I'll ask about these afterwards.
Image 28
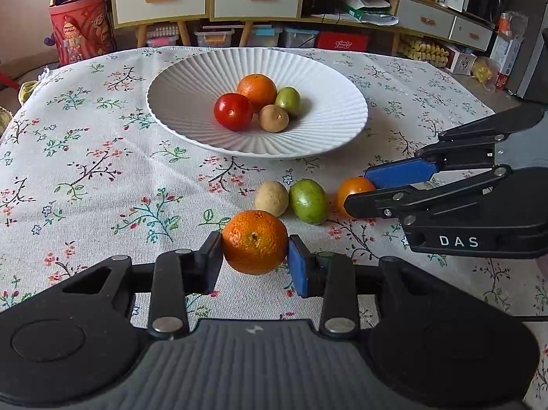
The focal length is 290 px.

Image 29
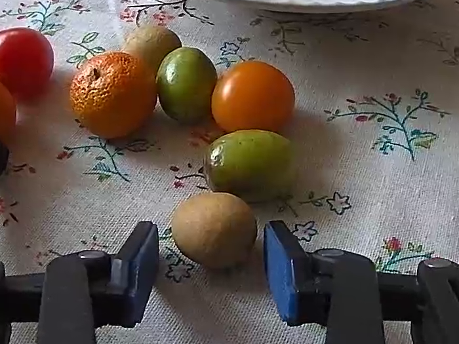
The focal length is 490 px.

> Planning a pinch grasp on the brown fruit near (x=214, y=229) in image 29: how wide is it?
0.028 m or so.
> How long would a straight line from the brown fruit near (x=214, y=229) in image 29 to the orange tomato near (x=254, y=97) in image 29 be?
roughly 0.059 m
